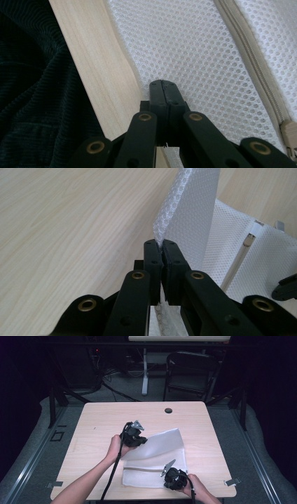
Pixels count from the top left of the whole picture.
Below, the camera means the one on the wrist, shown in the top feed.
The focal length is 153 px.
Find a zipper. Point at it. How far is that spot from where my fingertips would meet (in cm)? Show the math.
Where the fingertips would meet: at (160, 92), depth: about 11.2 cm
Zipper: at (252, 59), depth: about 10.4 cm
Ahead = object depth - fingertip depth = 10.4 - 11.2 = -0.8 cm
Right of the fingertips: about 6.3 cm
Down from the fingertips: about -2.3 cm
Straight-line distance = sqrt(ahead^2 + right^2 + down^2) = sqrt((-0.8)^2 + 6.3^2 + (-2.3)^2) = 6.8 cm
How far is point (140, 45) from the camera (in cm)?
11.5
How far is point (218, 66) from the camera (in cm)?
10.7
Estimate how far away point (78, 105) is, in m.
0.14
